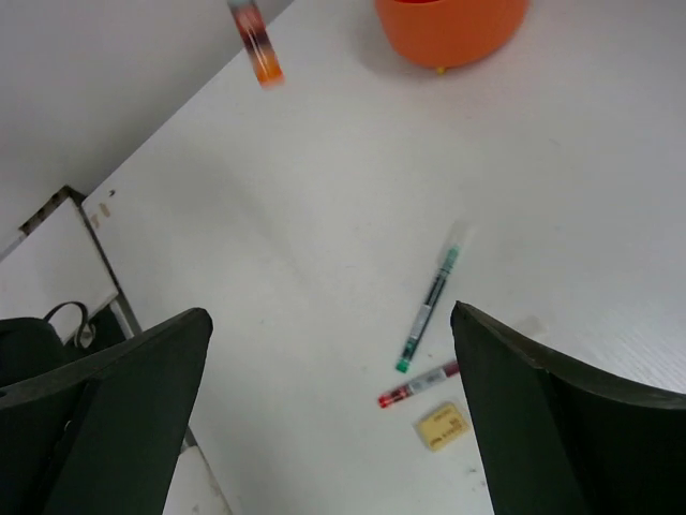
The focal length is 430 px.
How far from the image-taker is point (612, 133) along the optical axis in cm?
35.2

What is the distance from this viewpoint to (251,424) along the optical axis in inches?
14.86

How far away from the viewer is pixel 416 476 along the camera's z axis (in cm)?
31.7

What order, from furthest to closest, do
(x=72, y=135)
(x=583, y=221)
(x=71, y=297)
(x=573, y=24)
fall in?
1. (x=72, y=135)
2. (x=71, y=297)
3. (x=573, y=24)
4. (x=583, y=221)

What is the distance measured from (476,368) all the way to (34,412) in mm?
105

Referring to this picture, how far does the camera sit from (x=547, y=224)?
34.6cm

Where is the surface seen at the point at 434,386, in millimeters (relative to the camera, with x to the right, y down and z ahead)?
(71, 100, 334)

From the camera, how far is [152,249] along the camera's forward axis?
1.621 ft

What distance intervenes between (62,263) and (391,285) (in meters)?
0.434

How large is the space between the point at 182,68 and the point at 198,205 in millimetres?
218

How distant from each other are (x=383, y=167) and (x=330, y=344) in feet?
0.589

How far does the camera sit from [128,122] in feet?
1.898

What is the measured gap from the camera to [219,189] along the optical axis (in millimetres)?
489

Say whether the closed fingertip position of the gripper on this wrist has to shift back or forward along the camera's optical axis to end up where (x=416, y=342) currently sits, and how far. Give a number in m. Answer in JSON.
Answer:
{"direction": "forward", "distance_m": 0.197}

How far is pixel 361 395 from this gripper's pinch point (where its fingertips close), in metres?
0.224

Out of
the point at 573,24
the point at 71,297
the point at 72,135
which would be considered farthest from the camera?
the point at 72,135

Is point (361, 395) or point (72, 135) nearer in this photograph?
point (361, 395)

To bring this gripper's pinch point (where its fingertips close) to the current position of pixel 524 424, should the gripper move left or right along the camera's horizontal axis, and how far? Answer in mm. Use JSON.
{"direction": "right", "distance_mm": 44}

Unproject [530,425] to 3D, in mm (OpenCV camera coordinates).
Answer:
(39, 35, 88)

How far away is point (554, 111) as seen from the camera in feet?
1.237

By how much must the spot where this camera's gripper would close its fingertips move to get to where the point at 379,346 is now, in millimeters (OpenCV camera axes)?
(35, 53, 212)

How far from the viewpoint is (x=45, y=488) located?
0.228 ft

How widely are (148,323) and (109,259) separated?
0.381ft

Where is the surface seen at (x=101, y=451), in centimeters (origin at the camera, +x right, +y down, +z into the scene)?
(-4.9, 3.8, 8.4)

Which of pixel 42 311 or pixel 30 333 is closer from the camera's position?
pixel 30 333

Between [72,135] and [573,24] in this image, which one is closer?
[573,24]

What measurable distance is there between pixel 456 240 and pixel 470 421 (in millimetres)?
147
